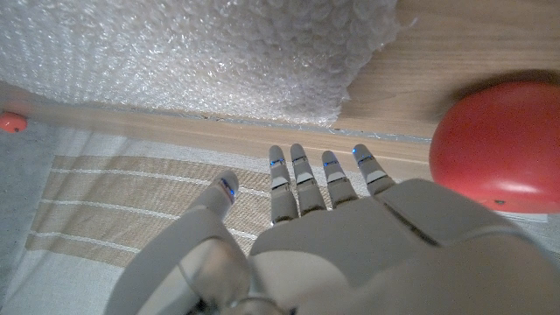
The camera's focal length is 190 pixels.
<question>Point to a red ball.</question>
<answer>(498, 145)</answer>
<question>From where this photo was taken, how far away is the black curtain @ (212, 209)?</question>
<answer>I can't see the black curtain here.</answer>
